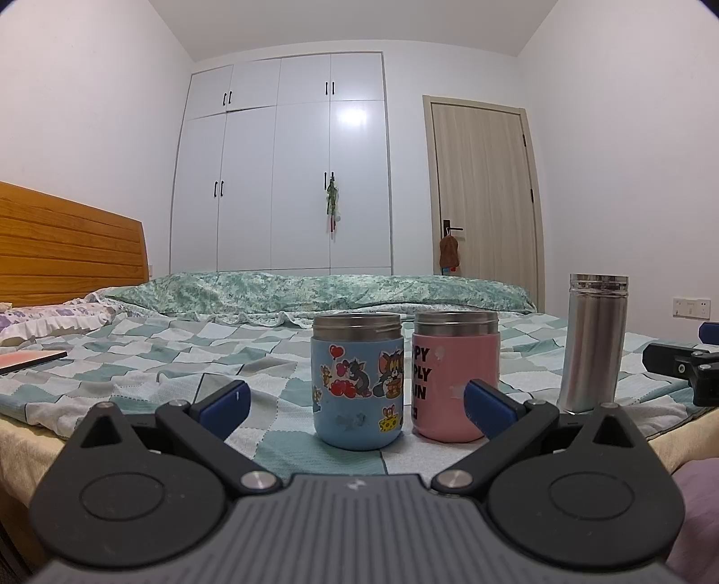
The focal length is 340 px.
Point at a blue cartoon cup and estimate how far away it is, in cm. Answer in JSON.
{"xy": [357, 380], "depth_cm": 25.8}
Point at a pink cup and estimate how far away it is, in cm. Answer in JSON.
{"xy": [454, 375], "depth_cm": 26.3}
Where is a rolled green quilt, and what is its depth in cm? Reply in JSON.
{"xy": [314, 292], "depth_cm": 124.4}
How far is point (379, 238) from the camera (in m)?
2.371
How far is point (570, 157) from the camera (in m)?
1.918
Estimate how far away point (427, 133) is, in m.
2.356
